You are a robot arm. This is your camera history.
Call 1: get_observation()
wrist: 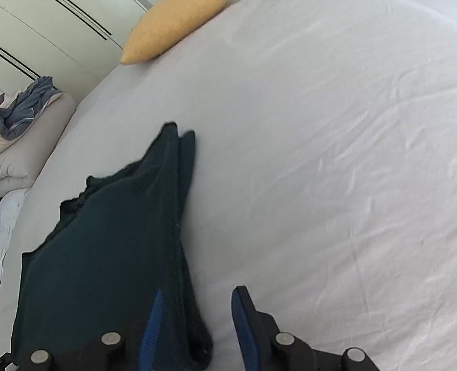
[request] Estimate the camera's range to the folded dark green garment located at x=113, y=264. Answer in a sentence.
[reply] The distance between the camera and the folded dark green garment located at x=113, y=264 comes out to 20.3 cm.
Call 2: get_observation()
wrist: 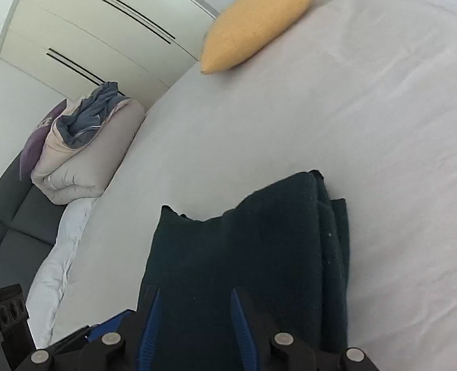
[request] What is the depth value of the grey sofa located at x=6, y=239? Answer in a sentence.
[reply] The depth at the grey sofa located at x=6, y=239 is 100.1 cm.
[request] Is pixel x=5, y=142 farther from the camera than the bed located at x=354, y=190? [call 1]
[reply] Yes
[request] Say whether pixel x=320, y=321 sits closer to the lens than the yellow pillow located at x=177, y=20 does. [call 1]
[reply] Yes
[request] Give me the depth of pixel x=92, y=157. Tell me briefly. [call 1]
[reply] The z-distance from the camera to pixel x=92, y=157 is 46.9 cm.
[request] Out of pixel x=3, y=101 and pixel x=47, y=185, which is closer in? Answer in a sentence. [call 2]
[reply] Between pixel x=3, y=101 and pixel x=47, y=185, the lens is nearest to pixel x=47, y=185.
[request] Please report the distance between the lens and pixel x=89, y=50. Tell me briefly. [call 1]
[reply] The z-distance from the camera to pixel x=89, y=50 is 167.8 cm.
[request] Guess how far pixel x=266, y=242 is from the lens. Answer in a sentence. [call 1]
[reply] Seen from the camera, pixel x=266, y=242 lies at a depth of 14.5 cm.
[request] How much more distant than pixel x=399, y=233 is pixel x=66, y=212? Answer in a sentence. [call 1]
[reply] With pixel x=399, y=233 set to zero depth, pixel x=66, y=212 sits at 26.7 cm.
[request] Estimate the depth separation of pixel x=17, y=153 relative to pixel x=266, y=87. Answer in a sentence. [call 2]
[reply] Behind pixel x=266, y=87, at a greater camera distance, sits pixel x=17, y=153, by 99.9 cm.
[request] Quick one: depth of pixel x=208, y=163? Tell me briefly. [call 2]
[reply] The range from the camera to pixel x=208, y=163 is 41.3 cm.
